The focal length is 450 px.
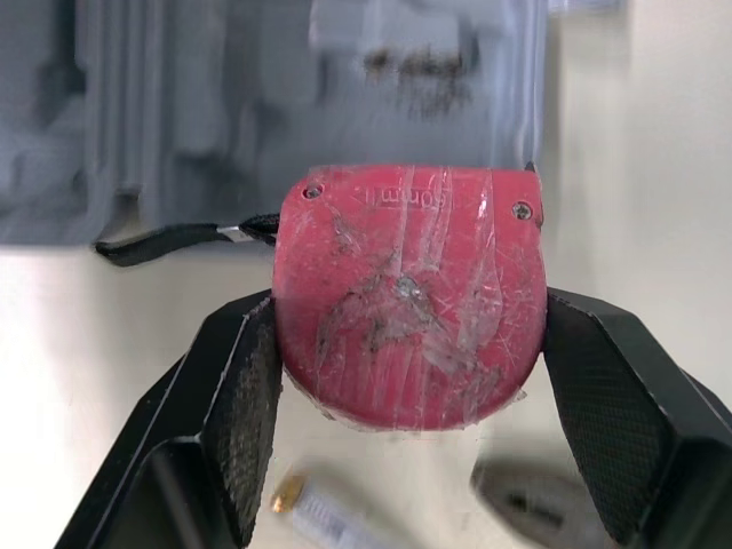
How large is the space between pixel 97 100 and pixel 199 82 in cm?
3.3

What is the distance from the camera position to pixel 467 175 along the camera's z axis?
97 mm

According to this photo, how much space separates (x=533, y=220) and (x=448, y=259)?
0.069 feet

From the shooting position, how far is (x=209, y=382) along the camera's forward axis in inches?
2.47

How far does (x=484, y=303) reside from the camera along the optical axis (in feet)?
0.29

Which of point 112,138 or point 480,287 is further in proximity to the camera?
point 112,138

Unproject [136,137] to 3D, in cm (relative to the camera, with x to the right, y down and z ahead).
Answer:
(-7.2, -4.4, 14.0)

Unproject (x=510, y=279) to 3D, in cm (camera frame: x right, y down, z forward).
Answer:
(2.9, 0.1, 9.0)

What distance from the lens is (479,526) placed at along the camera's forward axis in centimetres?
17.2

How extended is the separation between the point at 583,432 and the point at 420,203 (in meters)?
0.05

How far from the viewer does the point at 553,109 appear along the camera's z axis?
0.15 metres

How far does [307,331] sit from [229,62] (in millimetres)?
99

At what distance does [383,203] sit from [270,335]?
0.04 m

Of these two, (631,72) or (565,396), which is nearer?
(565,396)

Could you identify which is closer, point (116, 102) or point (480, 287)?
point (480, 287)

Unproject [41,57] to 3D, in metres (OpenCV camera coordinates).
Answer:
(-0.099, -0.068, 0.137)

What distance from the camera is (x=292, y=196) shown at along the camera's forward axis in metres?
0.10

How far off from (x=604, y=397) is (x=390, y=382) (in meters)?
0.04

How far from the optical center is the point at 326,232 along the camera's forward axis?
0.09 metres

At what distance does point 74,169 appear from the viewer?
14.1 cm

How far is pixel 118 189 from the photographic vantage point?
0.14m
